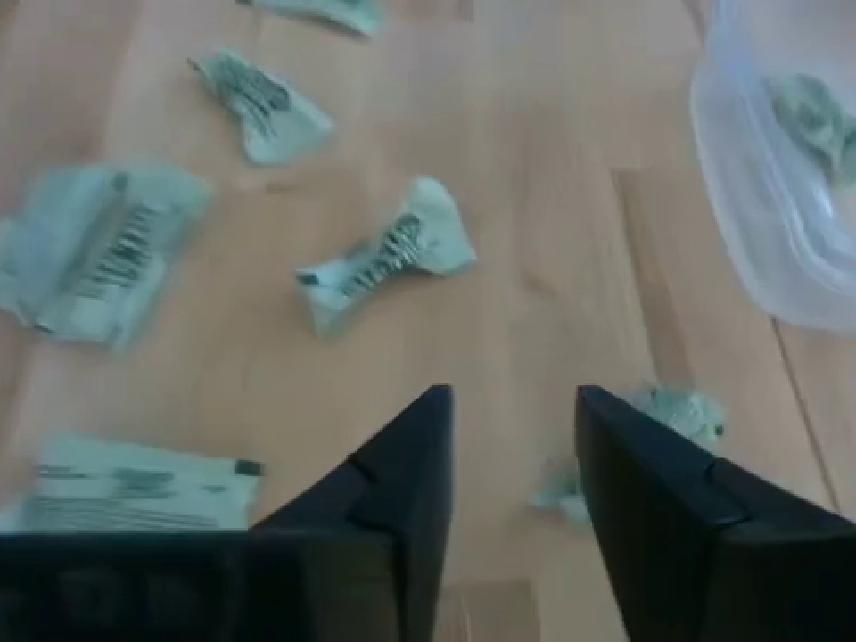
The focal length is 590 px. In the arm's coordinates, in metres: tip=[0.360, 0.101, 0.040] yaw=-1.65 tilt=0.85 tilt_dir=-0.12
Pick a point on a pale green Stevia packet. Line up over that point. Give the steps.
Pale green Stevia packet: pixel (81, 252)
Where the gripper would land: (503, 481)
Offset right in the picture ≈ -0.125 m
Offset up in the picture ≈ 0.061 m
Picture right, in the arm's axes = (cos(yaw), sin(yaw)) = (cos(-1.65), sin(-1.65)) = (-0.079, -0.997)
Picture up, in the arm's axes = (-sin(yaw), cos(yaw)) = (0.997, -0.079)
Move = offset right × picture right + offset up × picture up = -0.125 × (-0.079, -0.997) + 0.061 × (0.997, -0.079) = (0.071, 0.120) m
New position = tip + move = (0.360, 0.101) + (0.071, 0.120) = (0.431, 0.221) m
Distance to move = √(0.071² + 0.120²) = 0.139 m
Already lined up (within 0.02 m)? 0.139 ≥ 0.02, so no
